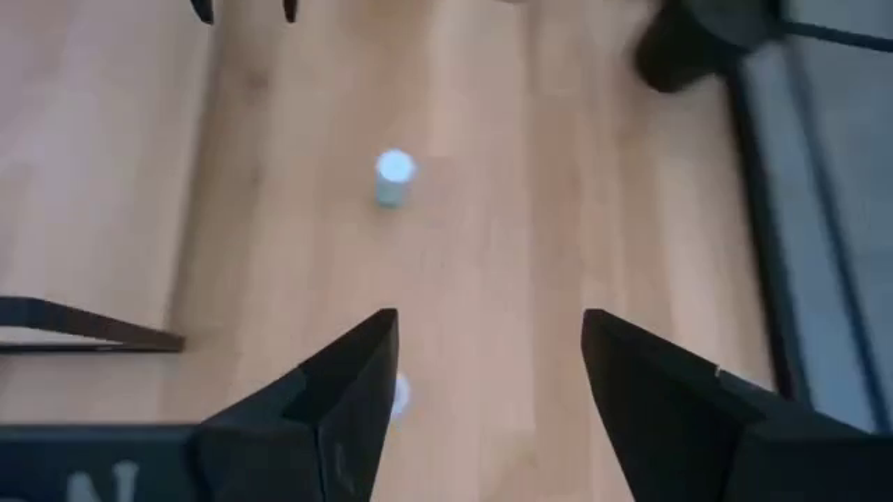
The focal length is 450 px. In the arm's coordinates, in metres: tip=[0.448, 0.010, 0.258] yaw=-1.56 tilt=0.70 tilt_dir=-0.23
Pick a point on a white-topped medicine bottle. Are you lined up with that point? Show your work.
White-topped medicine bottle: pixel (394, 177)
Where the gripper would land, going straight down: (397, 374)
Gap right in the picture: about -0.014 m
Gap up in the picture: about 0.137 m
Picture right, in the arm's axes = (cos(yaw), sin(yaw)) = (cos(-1.56), sin(-1.56)) = (0.011, -1.000)
Picture up, in the arm's axes = (-sin(yaw), cos(yaw)) = (1.000, 0.011)
Move = gap right * picture right + gap up * picture up = -0.014 * (0.011, -1.000) + 0.137 * (1.000, 0.011) = (0.137, 0.016) m
New position = tip + move = (0.448, 0.010) + (0.137, 0.016) = (0.585, 0.026) m
Length of the move = sqrt(0.137^2 + 0.016^2) = 0.138 m
Lined up (within 0.02 m)? 0.138 >= 0.02, so no
